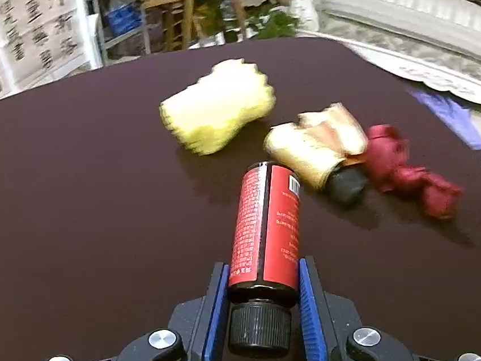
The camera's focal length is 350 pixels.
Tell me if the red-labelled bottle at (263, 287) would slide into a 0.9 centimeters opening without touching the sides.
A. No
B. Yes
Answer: A
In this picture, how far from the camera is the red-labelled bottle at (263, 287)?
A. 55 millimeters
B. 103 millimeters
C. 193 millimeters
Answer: B
